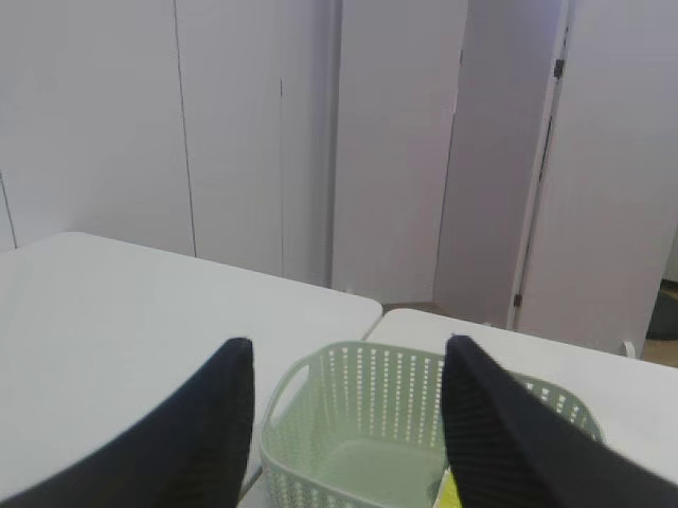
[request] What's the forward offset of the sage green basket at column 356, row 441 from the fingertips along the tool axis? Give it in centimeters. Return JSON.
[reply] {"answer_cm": 26.0}
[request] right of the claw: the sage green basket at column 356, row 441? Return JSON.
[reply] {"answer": true}
